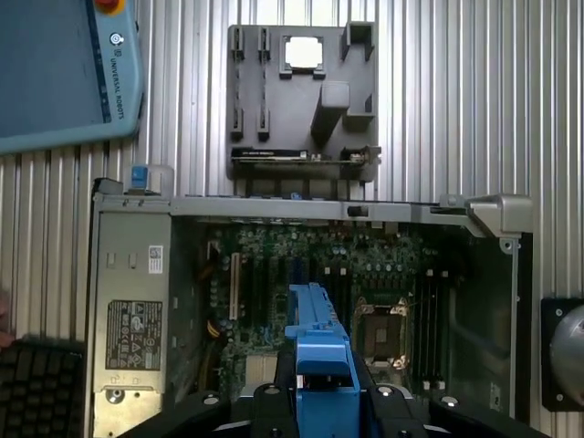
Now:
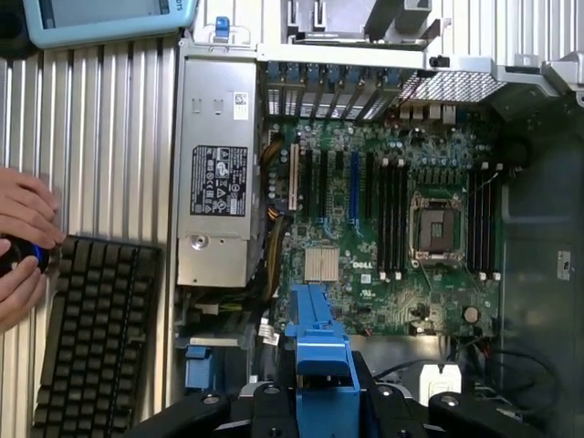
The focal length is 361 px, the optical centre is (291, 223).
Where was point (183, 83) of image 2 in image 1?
[98, 238]
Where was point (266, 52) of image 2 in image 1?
[180, 206]
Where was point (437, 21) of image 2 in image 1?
[368, 148]
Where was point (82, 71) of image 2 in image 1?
[29, 174]
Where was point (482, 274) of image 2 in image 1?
[425, 383]
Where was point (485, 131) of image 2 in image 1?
[433, 234]
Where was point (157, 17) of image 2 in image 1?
[95, 127]
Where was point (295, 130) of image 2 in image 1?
[237, 236]
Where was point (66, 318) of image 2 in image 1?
[7, 430]
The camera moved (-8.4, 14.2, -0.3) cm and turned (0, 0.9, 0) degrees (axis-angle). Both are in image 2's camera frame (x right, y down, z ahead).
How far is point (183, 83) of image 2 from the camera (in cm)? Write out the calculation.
In image 1: (98, 238)
Lens distortion: small
Without the rotation = (98, 238) rotated by (0, -0.9, 0) degrees = (91, 238)
Disparity in y = 238 − 83 = 155 px
Pixels from centre = 238 − 223 = 15 px
Depth = (focal length × move down − pixels from centre × move ahead) ÷ disparity = (361 × 14.2 − 15 × (-0.3)) ÷ 155 = (5126.2 − (-4.5)) ÷ 155 = 5130.7 ÷ 155 = 33.1 cm
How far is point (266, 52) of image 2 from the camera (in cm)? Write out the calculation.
In image 1: (180, 206)
Lens distortion: small
Without the rotation = (180, 206) rotated by (0, -0.9, 0) degrees = (174, 206)
Disparity in y = 206 − 52 = 154 px
Pixels from centre = 206 − 223 = -17 px
Depth = (focal length × move down − pixels from centre × move ahead) ÷ disparity = (361 × 14.2 − (-17) × (-0.3)) ÷ 154 = (5126.2 − 5.1) ÷ 154 = 5121.1 ÷ 154 = 33.3 cm
